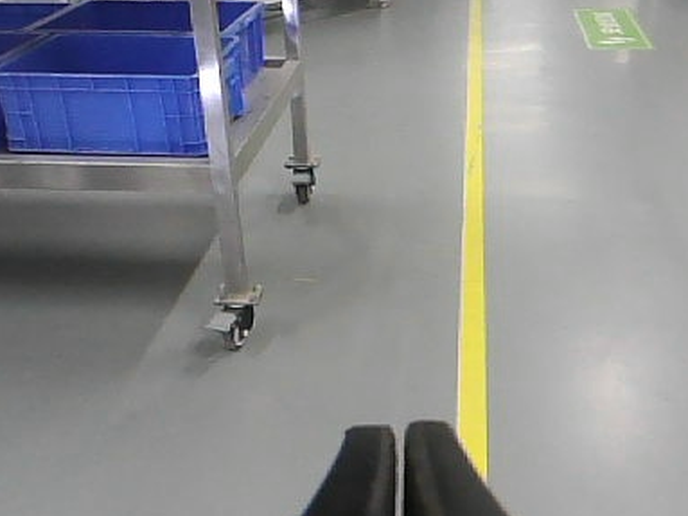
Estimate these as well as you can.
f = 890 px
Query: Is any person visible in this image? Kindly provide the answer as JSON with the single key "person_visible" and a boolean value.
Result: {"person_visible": false}
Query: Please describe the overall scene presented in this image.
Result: The image shows a smooth grey indoor floor divided by a yellow line, with a green and white marking at the upper right. To the left stands a wheeled metal rack holding blue plastic crates. Two dark gripper fingers are visible at the bottom edge.
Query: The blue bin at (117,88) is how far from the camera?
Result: about 1.73 meters
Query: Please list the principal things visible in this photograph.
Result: The photograph shows blue plastic crates, a metal rack on casters, a grey floor with a yellow line, a green floor marking, and the dark tips of a gripper.
